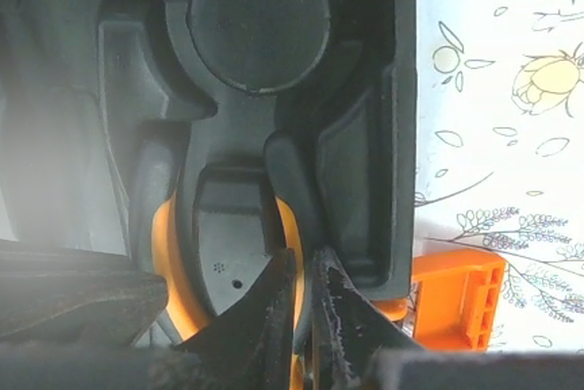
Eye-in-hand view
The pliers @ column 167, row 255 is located 38 millimetres from the end effector's fingertips.
